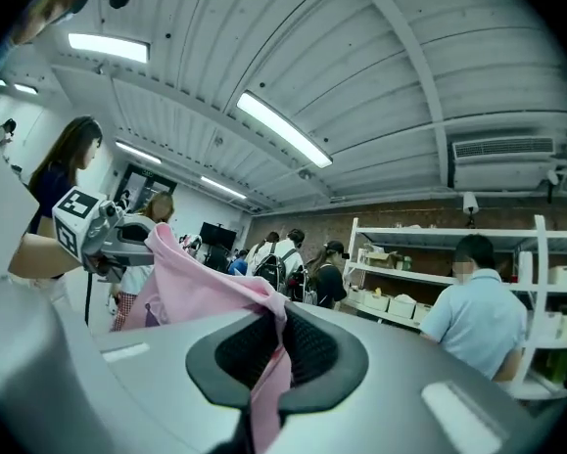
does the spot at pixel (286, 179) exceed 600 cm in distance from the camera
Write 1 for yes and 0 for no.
0
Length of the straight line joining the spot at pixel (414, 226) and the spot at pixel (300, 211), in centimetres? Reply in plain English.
Straight-line distance, the spot at pixel (414, 226) to the spot at pixel (300, 211): 262.6 cm.
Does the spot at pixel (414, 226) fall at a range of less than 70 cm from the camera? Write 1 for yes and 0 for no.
0
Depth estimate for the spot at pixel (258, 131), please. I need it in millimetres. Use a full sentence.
From where the picture was taken, the spot at pixel (258, 131) is about 1894 mm away.
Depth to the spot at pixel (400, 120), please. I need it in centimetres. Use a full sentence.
The spot at pixel (400, 120) appears at a camera distance of 110.3 cm.
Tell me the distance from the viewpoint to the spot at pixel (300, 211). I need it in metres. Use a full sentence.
From where the picture was taken, the spot at pixel (300, 211) is about 3.674 m away.
